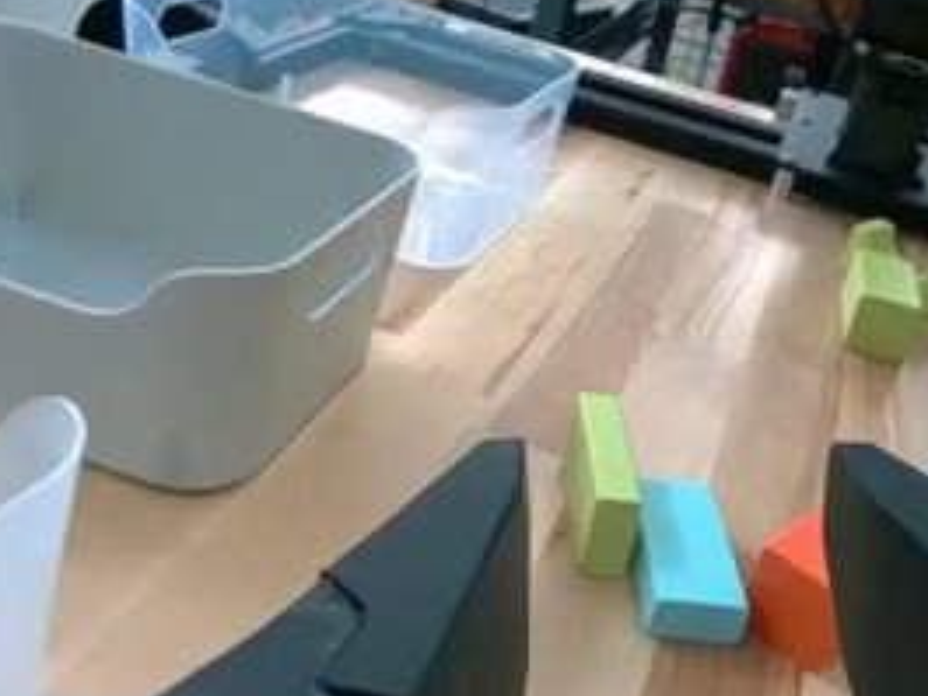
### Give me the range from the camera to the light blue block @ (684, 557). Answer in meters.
0.349 meters.

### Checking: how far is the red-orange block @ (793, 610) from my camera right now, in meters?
0.337 meters.

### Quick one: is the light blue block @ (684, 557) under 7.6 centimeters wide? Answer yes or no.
Yes.

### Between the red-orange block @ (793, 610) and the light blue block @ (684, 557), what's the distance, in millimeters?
36 millimeters.

